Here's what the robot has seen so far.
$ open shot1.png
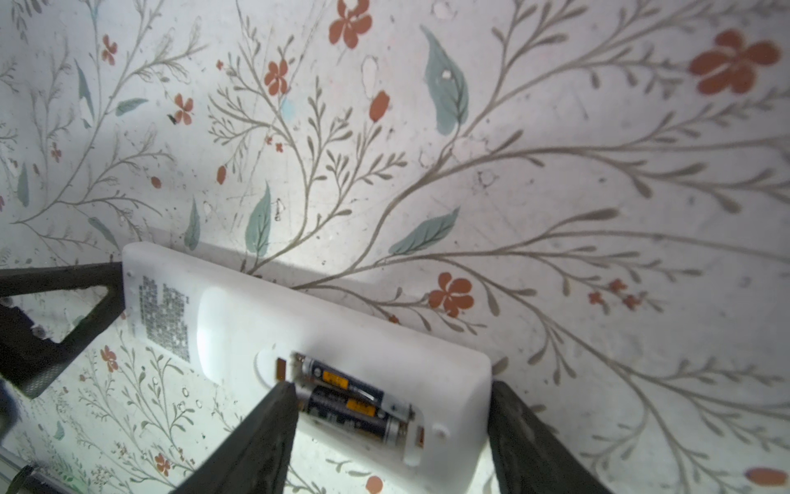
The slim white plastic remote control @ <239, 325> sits 6.4 centimeters from the gripper's fingertips.
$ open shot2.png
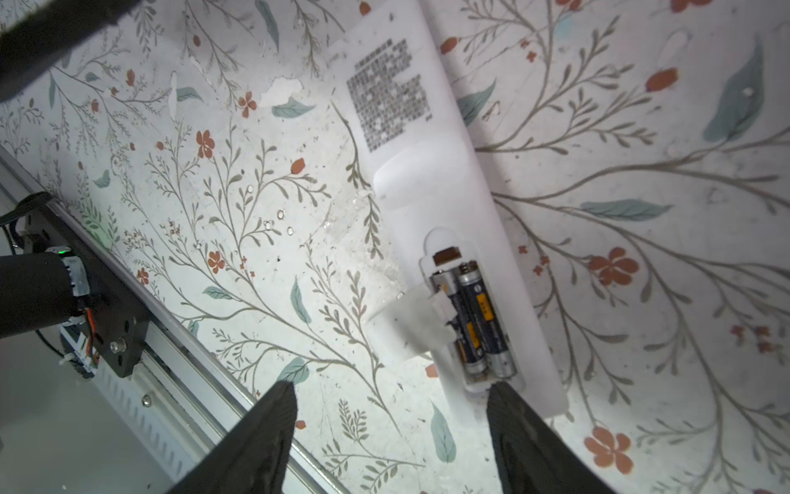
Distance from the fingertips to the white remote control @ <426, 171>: 8.3 centimeters.
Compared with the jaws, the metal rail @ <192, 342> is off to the left.
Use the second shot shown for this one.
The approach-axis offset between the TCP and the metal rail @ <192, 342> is 10.1 centimeters.
